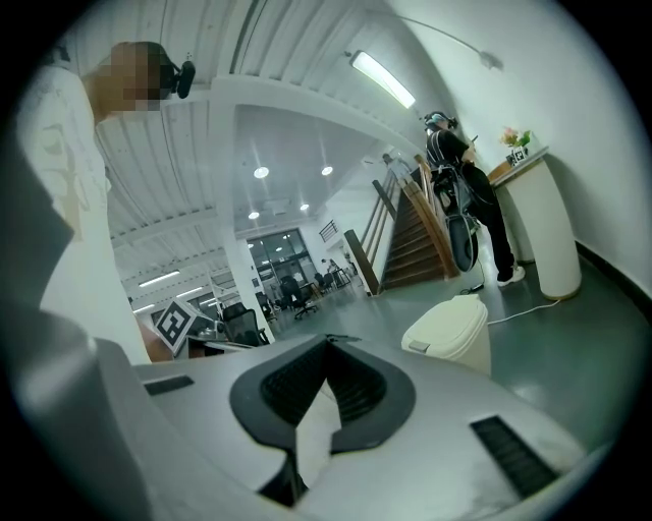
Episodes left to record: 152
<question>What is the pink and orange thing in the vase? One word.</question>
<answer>Flowers</answer>
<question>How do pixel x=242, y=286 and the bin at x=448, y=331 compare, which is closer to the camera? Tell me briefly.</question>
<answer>The nearer one is the bin at x=448, y=331.</answer>
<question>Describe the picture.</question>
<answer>A fisheye view over a grey and black gripper shows an indoor space with a person in a white shirt on the left, a person in black by a curved white counter on the right, and stairs and office chairs behind.</answer>
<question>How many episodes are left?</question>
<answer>152 episodes</answer>
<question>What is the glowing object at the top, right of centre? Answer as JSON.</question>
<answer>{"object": "ceiling light"}</answer>
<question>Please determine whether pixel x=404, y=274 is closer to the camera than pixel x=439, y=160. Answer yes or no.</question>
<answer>No.</answer>
